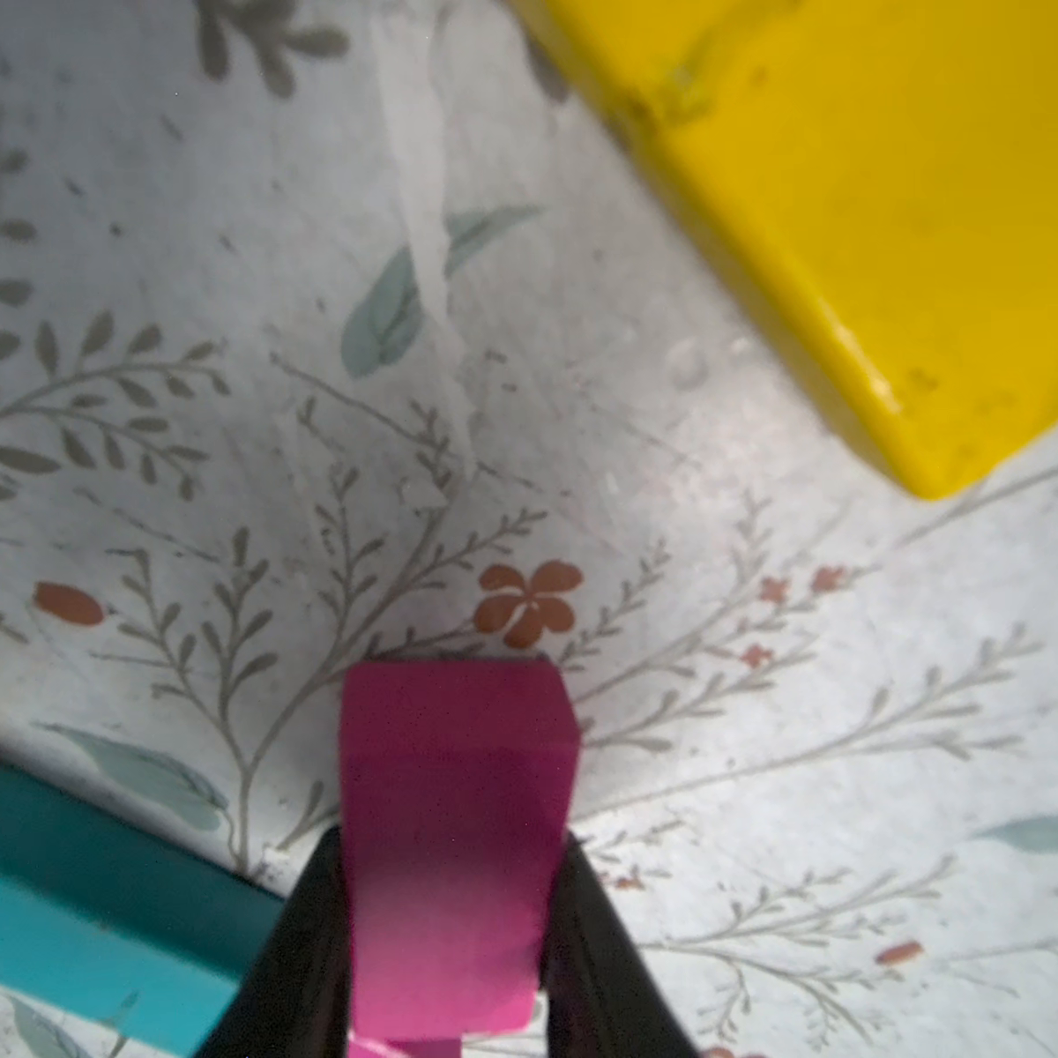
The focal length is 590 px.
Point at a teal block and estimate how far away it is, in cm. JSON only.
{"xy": [45, 897], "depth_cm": 8.7}
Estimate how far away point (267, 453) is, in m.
0.070
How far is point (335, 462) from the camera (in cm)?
7.0
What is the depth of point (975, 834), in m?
0.094
